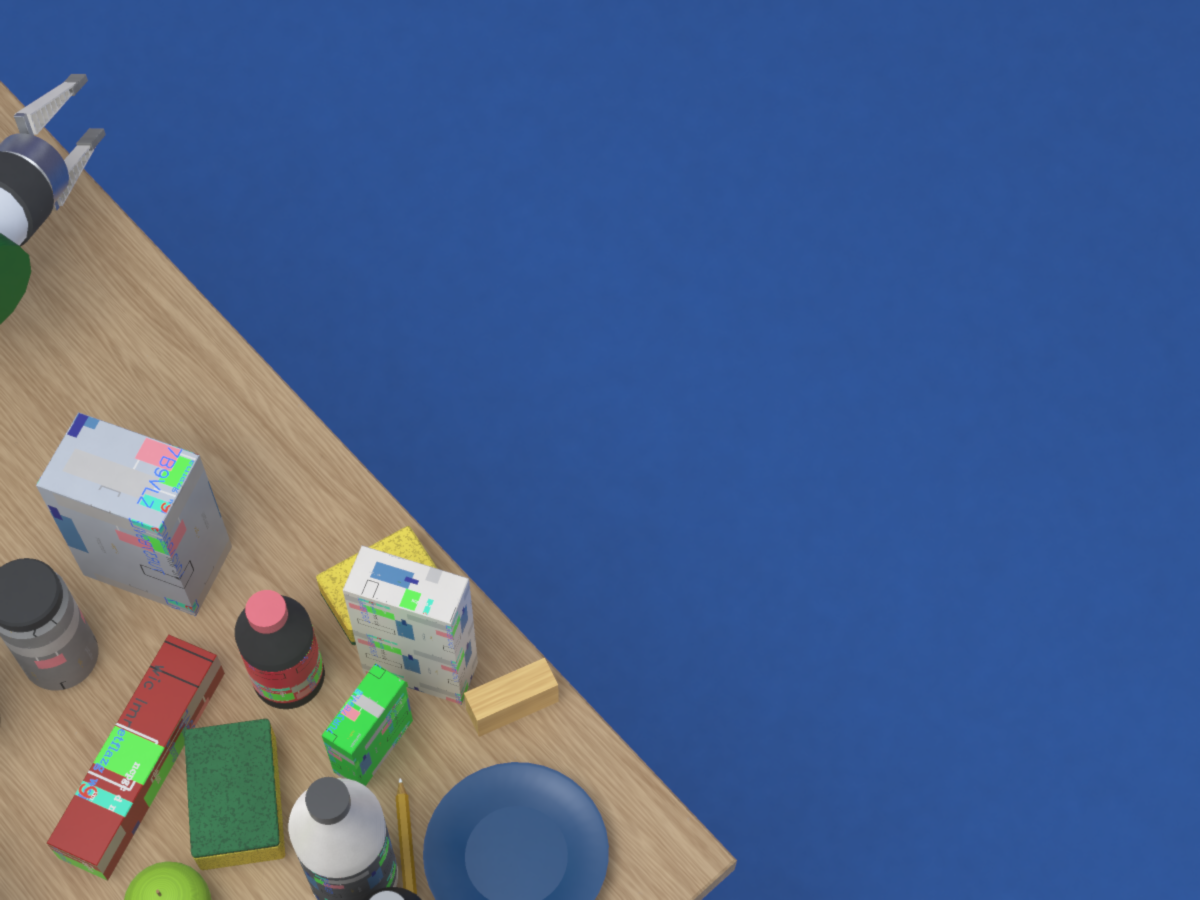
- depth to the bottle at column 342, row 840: 1.3 meters
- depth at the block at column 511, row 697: 1.5 meters
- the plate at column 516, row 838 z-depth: 1.5 meters
